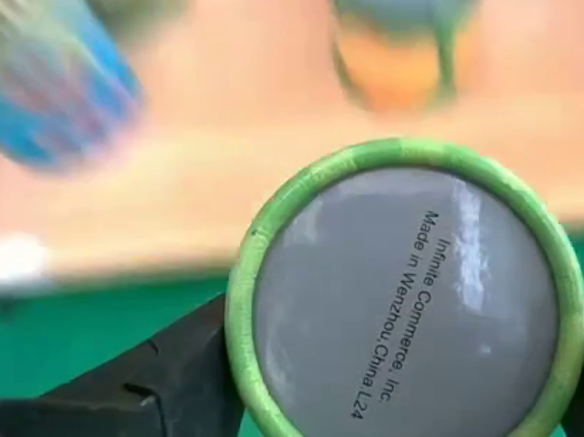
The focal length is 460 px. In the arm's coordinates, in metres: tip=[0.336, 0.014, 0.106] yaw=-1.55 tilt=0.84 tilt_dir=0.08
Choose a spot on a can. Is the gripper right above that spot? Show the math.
Can: pixel (16, 58)
Spot straight below the gripper: (406, 304)
Offset right in the picture ≈ -0.125 m
Offset up in the picture ≈ 0.085 m
Picture right, in the arm's axes = (cos(yaw), sin(yaw)) = (cos(-1.55), sin(-1.55)) = (0.021, -1.000)
Picture up, in the arm's axes = (-sin(yaw), cos(yaw)) = (1.000, 0.021)
Move = offset right × picture right + offset up × picture up = -0.125 × (0.021, -1.000) + 0.085 × (1.000, 0.021) = (0.082, 0.127) m
Goal = tip + move = (0.336, 0.014) + (0.082, 0.127) = (0.418, 0.141) m
Length of the move = √(0.082² + 0.127²) = 0.151 m
Lined up (within 0.02 m)? 0.151 ≥ 0.02, so no
